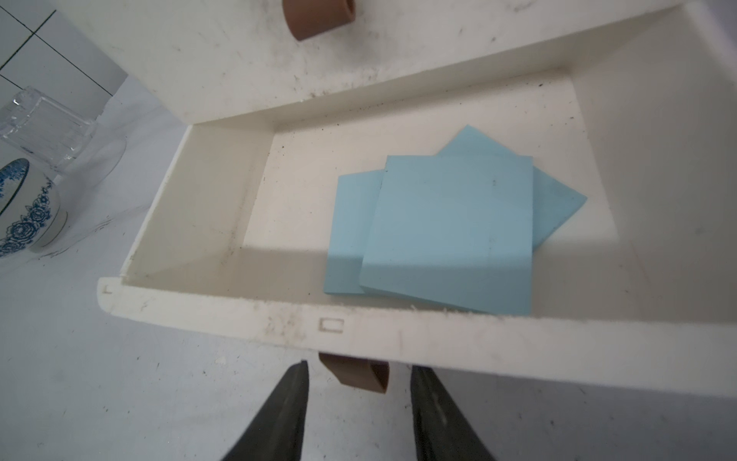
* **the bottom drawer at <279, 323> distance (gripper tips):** 3.5 centimeters
